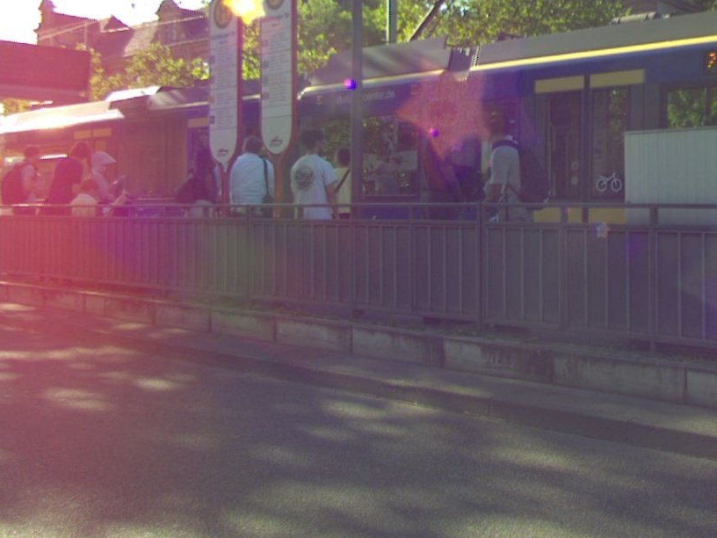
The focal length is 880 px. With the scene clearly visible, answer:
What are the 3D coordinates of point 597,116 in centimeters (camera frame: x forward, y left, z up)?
(1234, -347, 215)

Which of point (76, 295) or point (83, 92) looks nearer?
point (76, 295)

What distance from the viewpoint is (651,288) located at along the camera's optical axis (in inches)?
211

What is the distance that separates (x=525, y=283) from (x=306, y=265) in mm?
2352

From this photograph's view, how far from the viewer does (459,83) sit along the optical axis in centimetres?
1129

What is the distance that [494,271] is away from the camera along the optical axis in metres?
6.28

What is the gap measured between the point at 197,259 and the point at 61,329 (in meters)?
1.86

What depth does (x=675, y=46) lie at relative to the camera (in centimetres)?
901

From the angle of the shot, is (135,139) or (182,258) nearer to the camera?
(182,258)

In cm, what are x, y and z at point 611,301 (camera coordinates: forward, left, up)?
(556, -165, -22)

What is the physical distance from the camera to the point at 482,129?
20.5 feet

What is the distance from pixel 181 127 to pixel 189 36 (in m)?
63.3

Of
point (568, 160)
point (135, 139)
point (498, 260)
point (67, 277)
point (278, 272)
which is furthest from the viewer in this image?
point (135, 139)

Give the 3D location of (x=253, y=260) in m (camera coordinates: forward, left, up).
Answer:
(8.43, 0.93, 0.09)

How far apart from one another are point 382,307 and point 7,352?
426cm

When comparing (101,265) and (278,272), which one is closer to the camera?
(278,272)

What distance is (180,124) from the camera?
16.2 meters

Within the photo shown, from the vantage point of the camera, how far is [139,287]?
390 inches

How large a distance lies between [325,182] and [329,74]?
17.0 feet

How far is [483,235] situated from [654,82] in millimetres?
4081

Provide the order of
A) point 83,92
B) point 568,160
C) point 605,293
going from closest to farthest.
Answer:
point 605,293 → point 568,160 → point 83,92

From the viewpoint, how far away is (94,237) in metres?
10.5

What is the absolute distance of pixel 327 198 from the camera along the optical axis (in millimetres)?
8851
